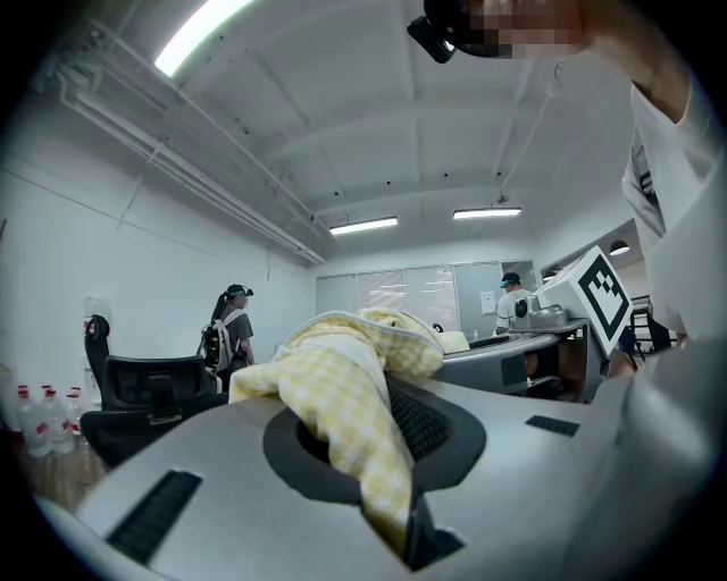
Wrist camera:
What's the camera's distance to the spot at [468, 161]? I need it in m. 2.11
i need the depth for the spot at [328, 280]
I need it in m. 3.88
For the spot at [303, 271] and the spot at [377, 192], how much farther from the camera is the first? I need it in m. 1.04
